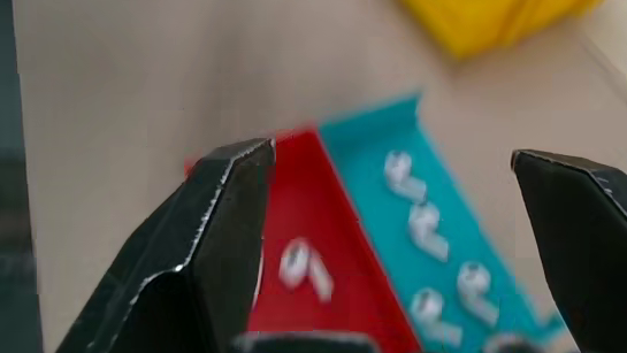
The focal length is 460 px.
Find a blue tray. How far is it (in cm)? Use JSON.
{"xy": [392, 120], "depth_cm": 28.7}
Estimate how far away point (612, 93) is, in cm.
35.3
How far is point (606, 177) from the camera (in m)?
0.072
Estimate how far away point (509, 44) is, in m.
0.362
